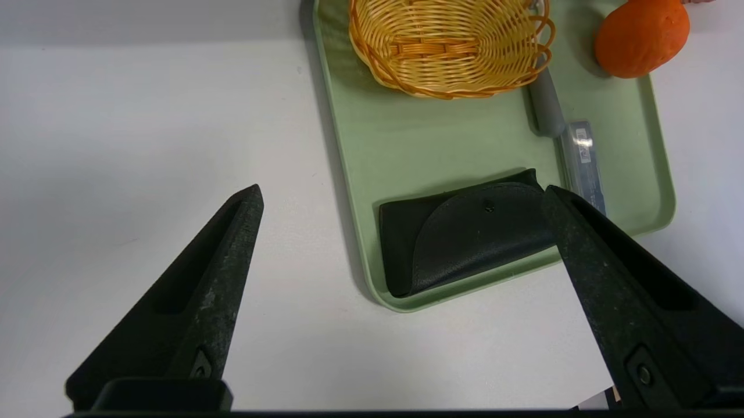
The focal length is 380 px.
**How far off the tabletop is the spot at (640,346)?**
Its height is 9 inches.

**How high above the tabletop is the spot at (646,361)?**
It's 9 inches up.

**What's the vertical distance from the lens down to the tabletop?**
The camera is at 11 inches.

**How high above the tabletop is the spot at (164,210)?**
Its height is 0 inches.

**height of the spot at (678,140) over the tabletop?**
Its height is 0 inches.

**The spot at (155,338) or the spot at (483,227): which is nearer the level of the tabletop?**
It's the spot at (483,227).

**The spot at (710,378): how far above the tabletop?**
It's 9 inches up.

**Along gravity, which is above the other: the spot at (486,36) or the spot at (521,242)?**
The spot at (521,242) is higher.

